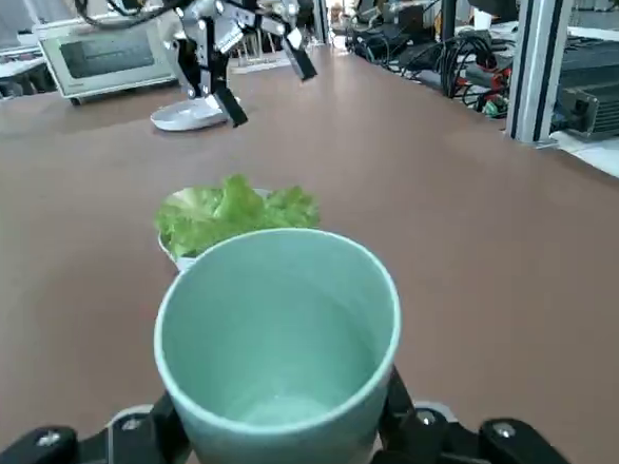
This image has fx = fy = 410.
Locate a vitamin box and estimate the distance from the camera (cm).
Vitamin box not found
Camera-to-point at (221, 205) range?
35.9 centimetres
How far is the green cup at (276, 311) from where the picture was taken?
15.0 centimetres
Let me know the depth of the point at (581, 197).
40.8 centimetres
